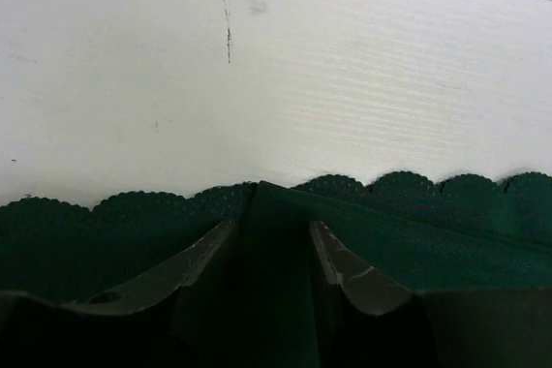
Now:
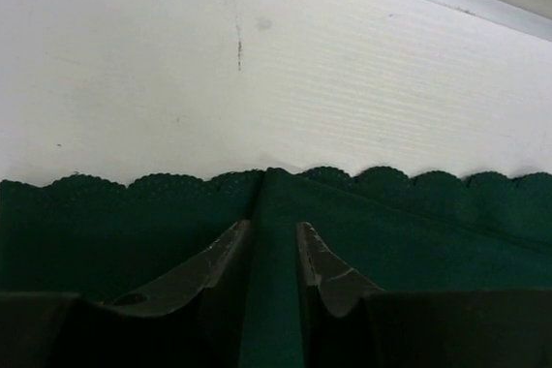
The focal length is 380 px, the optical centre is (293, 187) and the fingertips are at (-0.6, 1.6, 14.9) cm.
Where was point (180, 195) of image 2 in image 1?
[157, 216]
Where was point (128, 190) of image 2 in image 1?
[92, 213]
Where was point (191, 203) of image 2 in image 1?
[167, 229]
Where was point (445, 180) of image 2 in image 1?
[478, 185]
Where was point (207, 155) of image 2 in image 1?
[192, 166]
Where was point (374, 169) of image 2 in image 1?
[392, 176]
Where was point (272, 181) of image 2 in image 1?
[265, 196]
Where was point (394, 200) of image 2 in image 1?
[416, 213]
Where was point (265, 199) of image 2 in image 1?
[260, 219]
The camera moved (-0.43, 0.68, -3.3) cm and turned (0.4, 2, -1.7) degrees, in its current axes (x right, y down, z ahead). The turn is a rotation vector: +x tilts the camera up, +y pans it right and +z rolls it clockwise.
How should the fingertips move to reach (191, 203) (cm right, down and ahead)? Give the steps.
In image 1: (167, 229)
Lens distortion: small
With the camera's turn undone = (167, 229) rotated by (-0.4, -2, 1.7) degrees = (151, 228)
Parallax in x = 151 - 191 = -40 px
Pixels from centre = 151 - 293 = -142 px
Depth = (focal length × move right - pixels from centre × move ahead) / parallax = (380 × (-0.43) - (-142) × (-3.3)) / (-40) = (-163.4 - 468.6) / (-40) = -632 / (-40) = 15.8 cm
Right of the camera = (x - centre x) × depth / focal length = (191 - 293) × 15.8 / 380 = -4.2 cm
Down from the camera = (y - centre y) × depth / focal length = (203 - 187) × 15.8 / 380 = 0.7 cm
Offset = (right, down, depth) - fingertips = (-4.2, 0.7, 15.8) - (-0.6, 1.6, 14.9) = (-3.6, -0.9, 0.9) cm
Would the fingertips close on that exact spot? maybe
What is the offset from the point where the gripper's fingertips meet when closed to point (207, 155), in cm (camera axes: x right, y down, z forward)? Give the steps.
In image 1: (192, 166)
Lens distortion: small
With the camera's turn undone = (192, 166) rotated by (-0.4, -2, 1.7) degrees = (178, 165)
Parallax in x = 178 - 207 = -29 px
Pixels from centre = 178 - 293 = -115 px
Depth = (focal length × move right - pixels from centre × move ahead) / parallax = (380 × (-0.43) - (-115) × (-3.3)) / (-29) = (-163.4 - 379.5) / (-29) = -542.9 / (-29) = 18.7 cm
Right of the camera = (x - centre x) × depth / focal length = (207 - 293) × 18.7 / 380 = -4.2 cm
Down from the camera = (y - centre y) × depth / focal length = (155 - 187) × 18.7 / 380 = -1.6 cm
Offset = (right, down, depth) - fingertips = (-4.2, -1.6, 18.7) - (-0.6, 1.6, 14.9) = (-3.6, -3.2, 3.8) cm
Would the fingertips close on that exact spot? no
